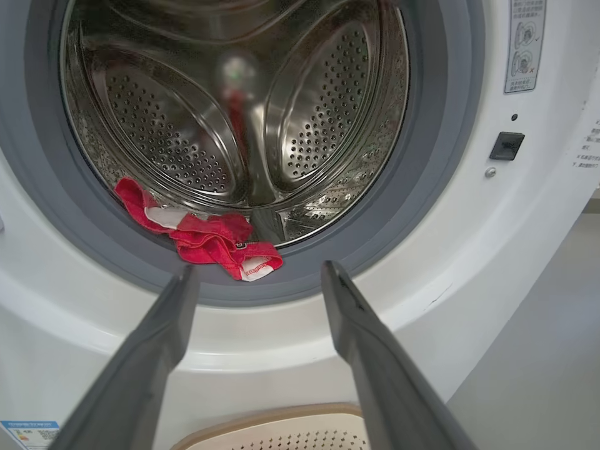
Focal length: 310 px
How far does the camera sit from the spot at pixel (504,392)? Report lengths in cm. 56.2 centimetres
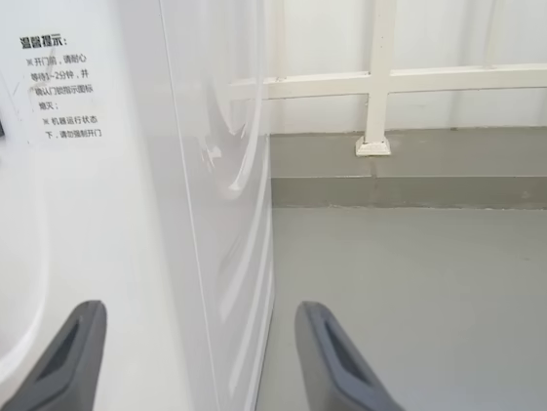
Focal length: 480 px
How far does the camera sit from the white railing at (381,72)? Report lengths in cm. 93.2 centimetres
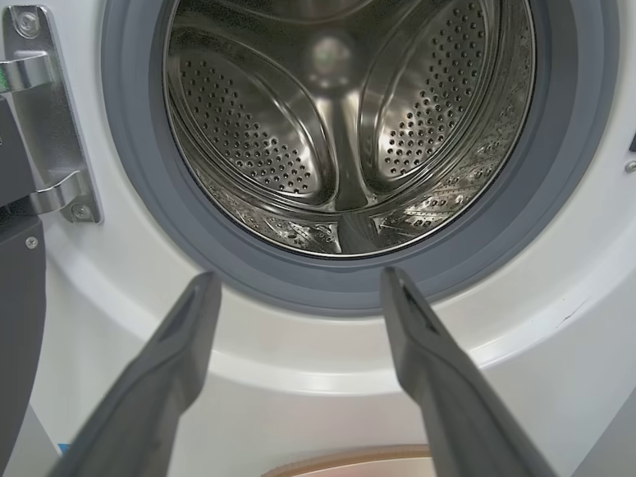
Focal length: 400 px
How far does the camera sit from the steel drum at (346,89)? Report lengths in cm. 54.9 centimetres
